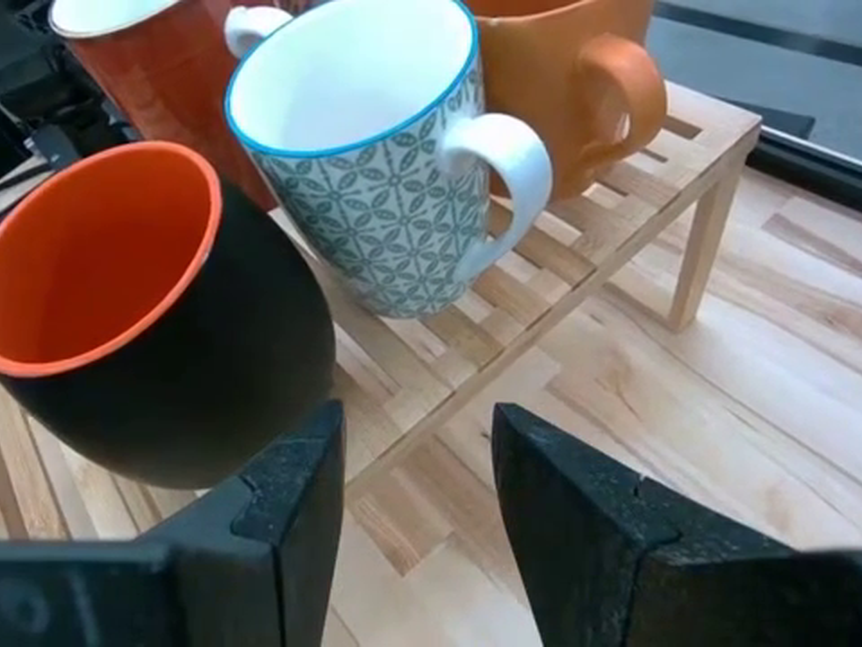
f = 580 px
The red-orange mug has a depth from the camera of 0.228 m.
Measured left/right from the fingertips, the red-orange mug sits 0.106 m to the left.
